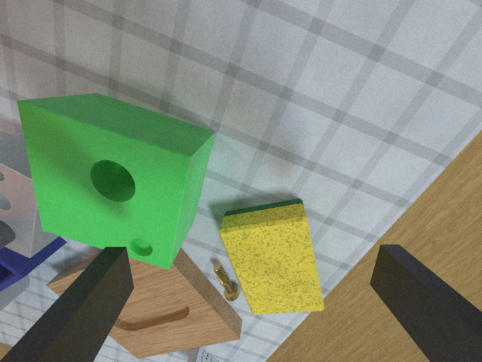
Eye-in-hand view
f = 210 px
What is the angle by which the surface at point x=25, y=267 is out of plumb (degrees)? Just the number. 0
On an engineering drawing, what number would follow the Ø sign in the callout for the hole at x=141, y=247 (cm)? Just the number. 1.5
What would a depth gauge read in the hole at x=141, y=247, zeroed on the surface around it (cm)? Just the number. 0.5
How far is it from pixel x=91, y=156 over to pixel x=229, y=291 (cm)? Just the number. 16.4
